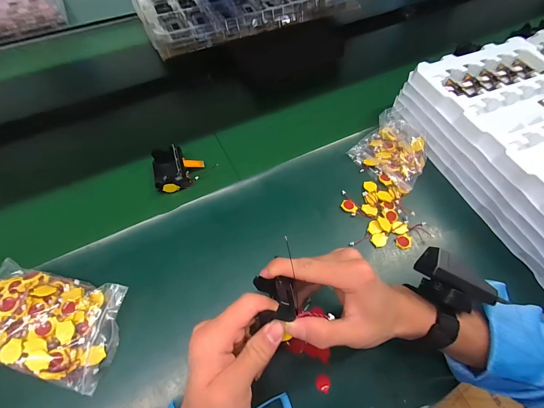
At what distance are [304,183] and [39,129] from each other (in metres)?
0.564

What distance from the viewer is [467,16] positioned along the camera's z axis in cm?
113.9

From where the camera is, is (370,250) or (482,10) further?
(482,10)

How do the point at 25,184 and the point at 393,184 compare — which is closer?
the point at 393,184

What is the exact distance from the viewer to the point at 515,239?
13.84 inches

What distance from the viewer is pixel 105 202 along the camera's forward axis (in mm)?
645

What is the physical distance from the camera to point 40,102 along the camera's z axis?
0.889m

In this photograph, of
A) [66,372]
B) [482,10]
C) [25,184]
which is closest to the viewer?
[66,372]

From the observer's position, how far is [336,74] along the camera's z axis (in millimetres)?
657

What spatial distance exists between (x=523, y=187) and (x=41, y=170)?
2.743 feet

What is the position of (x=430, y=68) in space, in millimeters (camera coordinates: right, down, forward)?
(260, -221, 420)

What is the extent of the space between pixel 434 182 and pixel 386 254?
0.179 m

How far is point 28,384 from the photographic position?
0.272 metres

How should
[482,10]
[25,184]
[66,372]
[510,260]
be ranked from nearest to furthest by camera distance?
[66,372] → [510,260] → [25,184] → [482,10]

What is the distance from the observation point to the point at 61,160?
1.885 ft

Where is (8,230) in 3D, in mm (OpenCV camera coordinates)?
(-496, 51, 490)

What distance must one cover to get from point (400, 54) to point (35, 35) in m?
1.413

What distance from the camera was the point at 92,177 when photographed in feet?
2.045

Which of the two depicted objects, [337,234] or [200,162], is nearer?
[337,234]

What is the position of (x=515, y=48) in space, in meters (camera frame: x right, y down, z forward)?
(0.432, -0.275, 0.455)

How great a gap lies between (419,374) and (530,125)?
366 mm

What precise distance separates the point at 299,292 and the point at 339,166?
0.722 feet

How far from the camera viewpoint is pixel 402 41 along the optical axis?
1.236 meters
